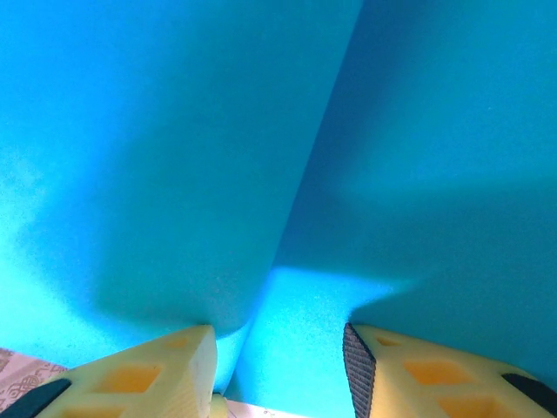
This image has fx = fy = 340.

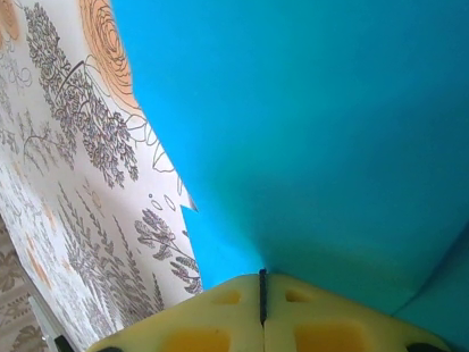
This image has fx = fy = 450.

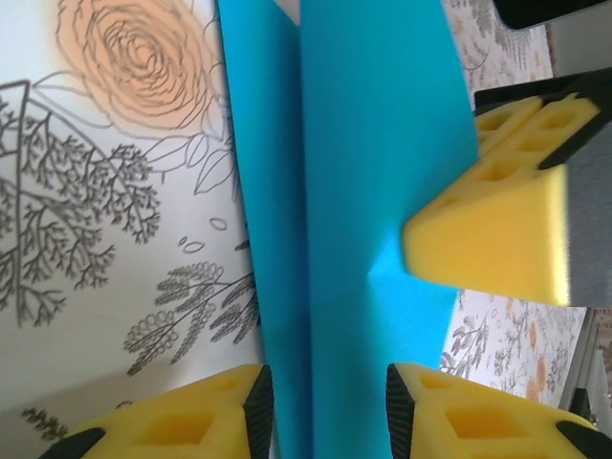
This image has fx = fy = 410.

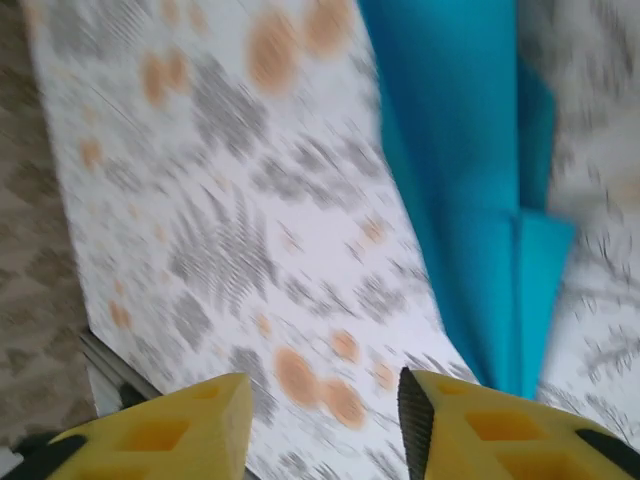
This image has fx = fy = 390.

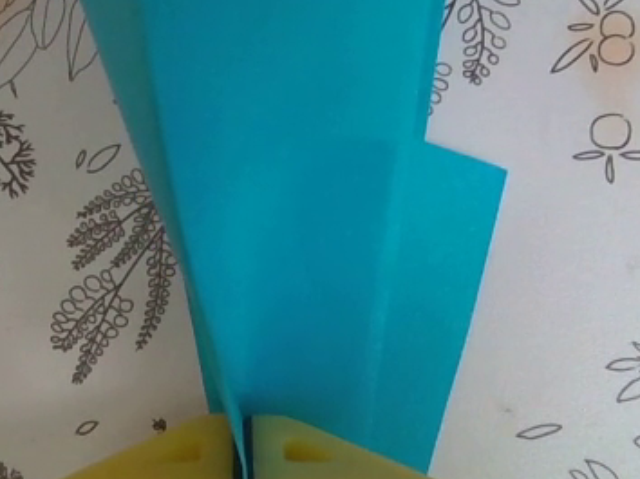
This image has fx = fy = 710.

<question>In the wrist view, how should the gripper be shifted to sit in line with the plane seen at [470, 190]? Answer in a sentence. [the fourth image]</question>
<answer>Jog 5.5 centimetres right and 2.6 centimetres up.</answer>
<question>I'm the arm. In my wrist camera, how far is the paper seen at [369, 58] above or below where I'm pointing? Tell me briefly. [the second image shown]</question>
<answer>5.5 centimetres up.</answer>
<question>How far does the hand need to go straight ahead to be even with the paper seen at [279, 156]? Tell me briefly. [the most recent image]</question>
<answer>1.7 centimetres or so.</answer>
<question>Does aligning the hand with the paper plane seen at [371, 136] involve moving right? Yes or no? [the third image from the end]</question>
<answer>Yes</answer>
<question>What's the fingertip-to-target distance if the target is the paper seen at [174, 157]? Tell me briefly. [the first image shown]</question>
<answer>5.7 centimetres.</answer>
